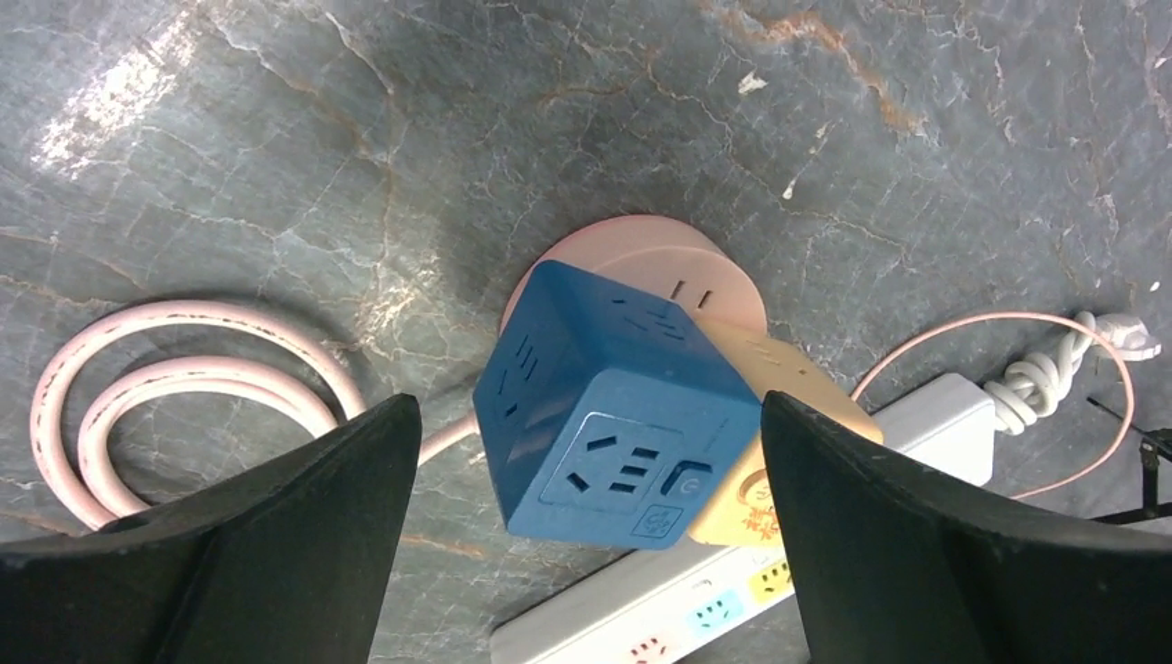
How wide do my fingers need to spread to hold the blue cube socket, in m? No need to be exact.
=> 0.08m
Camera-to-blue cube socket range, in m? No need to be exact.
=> 0.15m
